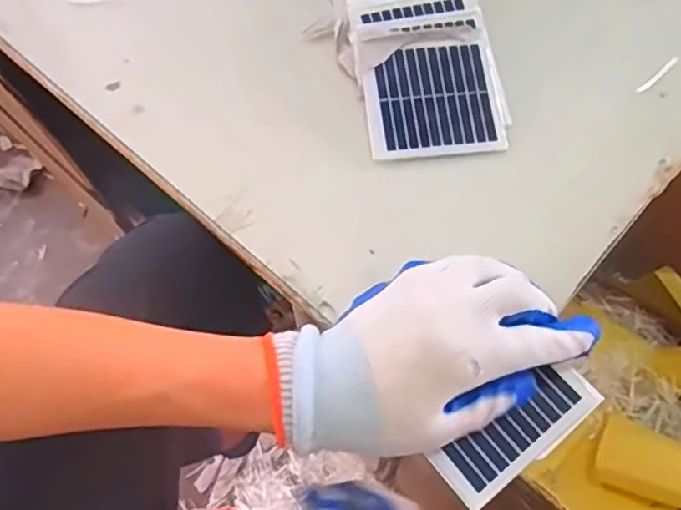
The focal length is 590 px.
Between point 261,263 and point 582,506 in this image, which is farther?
point 582,506

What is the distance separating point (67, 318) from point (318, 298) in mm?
135

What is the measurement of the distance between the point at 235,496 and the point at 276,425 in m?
0.831

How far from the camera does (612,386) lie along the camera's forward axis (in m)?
0.827

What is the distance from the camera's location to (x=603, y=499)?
2.436ft

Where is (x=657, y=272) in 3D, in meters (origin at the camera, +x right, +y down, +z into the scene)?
(0.495, 0.027, 0.906)

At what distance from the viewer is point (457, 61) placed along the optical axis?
0.426m

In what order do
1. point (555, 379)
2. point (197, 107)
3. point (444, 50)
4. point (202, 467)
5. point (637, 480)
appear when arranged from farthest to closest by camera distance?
point (202, 467) → point (197, 107) → point (637, 480) → point (444, 50) → point (555, 379)

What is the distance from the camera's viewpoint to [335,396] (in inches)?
11.19

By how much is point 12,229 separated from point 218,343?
3.998ft

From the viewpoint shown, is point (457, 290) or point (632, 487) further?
point (632, 487)

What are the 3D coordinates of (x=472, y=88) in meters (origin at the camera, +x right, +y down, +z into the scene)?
(0.094, -0.119, 0.420)

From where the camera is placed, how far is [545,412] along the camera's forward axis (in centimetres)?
31.7

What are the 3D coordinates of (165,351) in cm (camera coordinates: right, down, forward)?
(-8.7, 4.8, 30.1)

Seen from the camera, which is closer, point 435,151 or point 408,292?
point 408,292

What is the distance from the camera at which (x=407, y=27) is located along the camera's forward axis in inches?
16.98

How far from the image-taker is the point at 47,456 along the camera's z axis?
435mm

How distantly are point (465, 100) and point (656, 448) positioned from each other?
0.543m

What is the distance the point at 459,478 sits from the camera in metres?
0.302

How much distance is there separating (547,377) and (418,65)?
234mm

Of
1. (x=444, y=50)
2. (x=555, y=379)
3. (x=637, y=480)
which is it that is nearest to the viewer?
(x=555, y=379)

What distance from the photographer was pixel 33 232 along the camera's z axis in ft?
4.418

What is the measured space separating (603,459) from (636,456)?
0.038 meters
